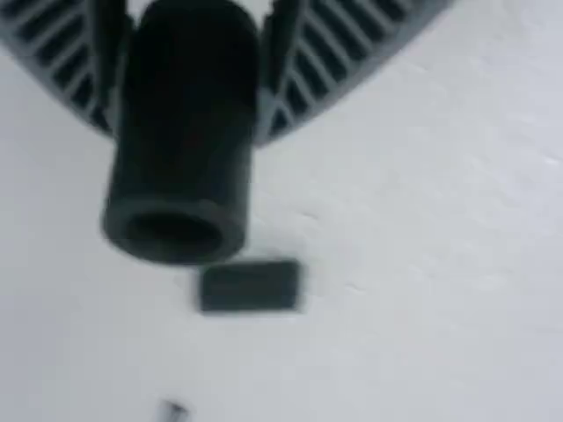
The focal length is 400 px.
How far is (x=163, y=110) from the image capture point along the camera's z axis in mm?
66

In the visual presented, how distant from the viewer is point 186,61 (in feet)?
0.221

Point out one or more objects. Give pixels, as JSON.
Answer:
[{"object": "black sleeve", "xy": [180, 149]}]

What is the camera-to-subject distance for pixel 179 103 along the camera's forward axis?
0.066m

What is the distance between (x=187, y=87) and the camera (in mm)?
66
